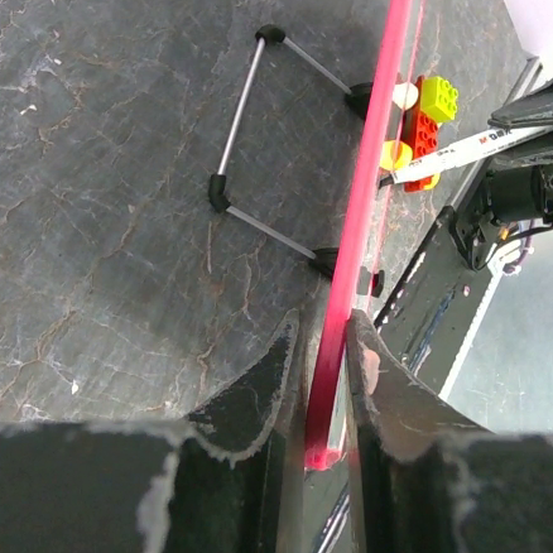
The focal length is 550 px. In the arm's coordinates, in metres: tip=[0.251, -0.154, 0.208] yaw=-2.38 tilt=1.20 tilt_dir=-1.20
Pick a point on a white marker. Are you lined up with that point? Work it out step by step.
White marker: pixel (493, 140)
Spot straight below the gripper: (62, 329)
Gap right in the image ≈ 0.093 m
Gap up in the image ≈ 0.074 m
Image right, in the arm's axes = (cos(yaw), sin(yaw)) = (cos(-2.38), sin(-2.38)) = (-0.724, -0.690)
Image up, in the arm's axes = (-sin(yaw), cos(yaw)) = (0.690, -0.724)
Move = gap right × image right + gap up × image up = 0.093 × (-0.724, -0.690) + 0.074 × (0.690, -0.724) = (-0.016, -0.118) m
Target = tip + move = (0.251, -0.154) + (-0.016, -0.118) = (0.235, -0.272) m
Distance to move = √((-0.016)² + (-0.118)²) = 0.119 m
Lined up (within 0.02 m)? 0.119 ≥ 0.02, so no
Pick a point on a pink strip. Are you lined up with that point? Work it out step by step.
Pink strip: pixel (362, 187)
Spot straight below the gripper: (62, 329)
Gap right in the image ≈ -0.001 m
Gap up in the image ≈ 0.034 m
Image right, in the arm's axes = (cos(yaw), sin(yaw)) = (cos(-2.38), sin(-2.38)) = (-0.724, -0.690)
Image up, in the arm's axes = (-sin(yaw), cos(yaw)) = (0.690, -0.724)
Move = gap right × image right + gap up × image up = -0.001 × (-0.724, -0.690) + 0.034 × (0.690, -0.724) = (0.024, -0.024) m
Target = tip + move = (0.251, -0.154) + (0.024, -0.024) = (0.275, -0.178) m
Distance to move = √(0.024² + (-0.024)²) = 0.034 m
Lined up (within 0.02 m)? 0.034 ≥ 0.02, so no
